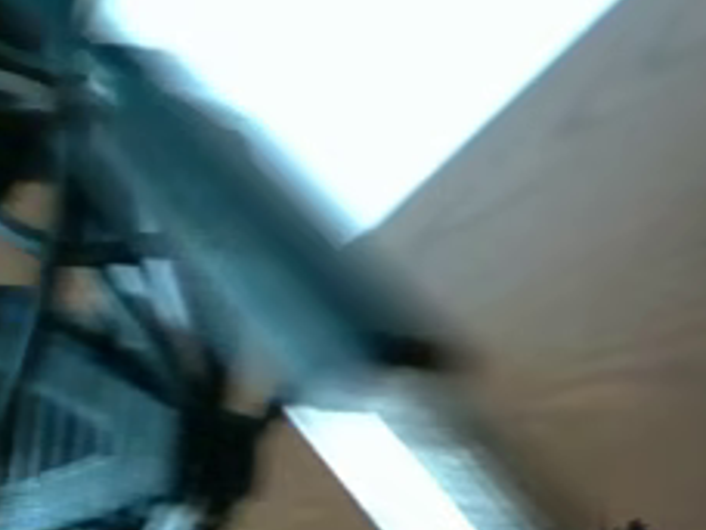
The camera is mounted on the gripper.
Please compute the straight-line distance between the point at (351,4) and the point at (422,1). Answer in millimeters. A rough figure will do. Use a full sentence.
The distance separating the point at (351,4) and the point at (422,1) is roughly 62 millimeters.
Please compute the straight-line distance between the point at (493,10) and the point at (698,153). Answer in millimeters. A rough figure will do. Use a full sentence.
The distance separating the point at (493,10) and the point at (698,153) is roughly 305 millimeters.
Please compute the straight-line distance between the point at (654,159) and the point at (342,94). Answer in millimeters. A rough figure will do. Use a full sentence.
The distance separating the point at (654,159) and the point at (342,94) is roughly 413 millimeters.
closer one? the point at (571,41) / the point at (654,159)
Use a full sentence.
Measured from the camera, the closer of the point at (571,41) and the point at (654,159) is the point at (654,159).
How much greater is the camera distance to the point at (342,94) than to the point at (493,10), in millimeters? A rough figure will do. Use a full sentence.
The front-to-back separation from the point at (493,10) back to the point at (342,94) is 137 millimeters.
